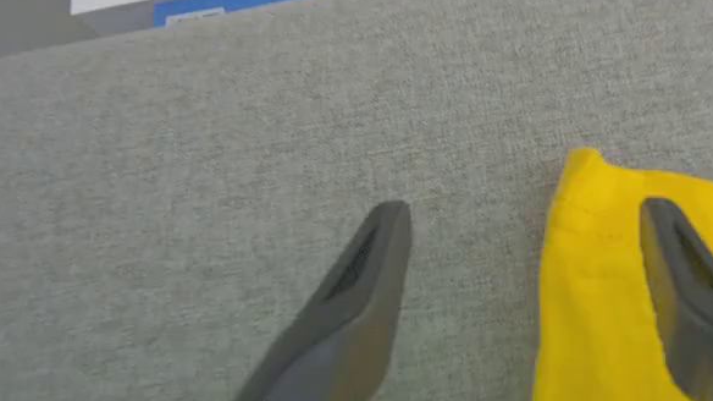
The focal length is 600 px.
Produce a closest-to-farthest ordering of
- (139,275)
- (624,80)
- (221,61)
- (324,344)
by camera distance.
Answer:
(324,344)
(624,80)
(139,275)
(221,61)

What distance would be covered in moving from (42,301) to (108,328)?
0.03 m

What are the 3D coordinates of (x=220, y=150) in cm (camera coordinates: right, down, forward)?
(-3.9, -1.5, 19.0)

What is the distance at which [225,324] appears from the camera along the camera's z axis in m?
0.17

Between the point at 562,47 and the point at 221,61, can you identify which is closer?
the point at 562,47

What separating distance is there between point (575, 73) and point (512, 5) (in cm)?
3.6

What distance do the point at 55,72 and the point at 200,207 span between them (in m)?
0.08

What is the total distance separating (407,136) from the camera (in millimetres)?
174

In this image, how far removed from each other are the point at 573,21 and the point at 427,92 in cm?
5.0

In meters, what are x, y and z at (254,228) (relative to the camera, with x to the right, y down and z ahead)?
(-0.027, 0.007, 0.175)

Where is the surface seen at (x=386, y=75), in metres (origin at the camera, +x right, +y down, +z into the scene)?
(0.009, -0.039, 0.187)

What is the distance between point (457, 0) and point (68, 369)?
0.502 feet

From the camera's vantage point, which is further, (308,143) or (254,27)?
(254,27)

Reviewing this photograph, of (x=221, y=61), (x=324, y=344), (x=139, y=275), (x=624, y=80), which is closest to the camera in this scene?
(x=324, y=344)

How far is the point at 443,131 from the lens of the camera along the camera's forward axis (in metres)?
0.17

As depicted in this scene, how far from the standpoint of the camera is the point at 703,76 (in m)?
0.15

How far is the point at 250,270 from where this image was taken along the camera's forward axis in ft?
0.56

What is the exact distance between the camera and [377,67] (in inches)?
7.43

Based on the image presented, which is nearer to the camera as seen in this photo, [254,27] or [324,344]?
[324,344]

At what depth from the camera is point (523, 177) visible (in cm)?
15.8

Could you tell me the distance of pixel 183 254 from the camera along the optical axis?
0.585ft

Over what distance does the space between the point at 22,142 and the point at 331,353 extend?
0.17 metres

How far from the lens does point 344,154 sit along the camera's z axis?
0.18 meters
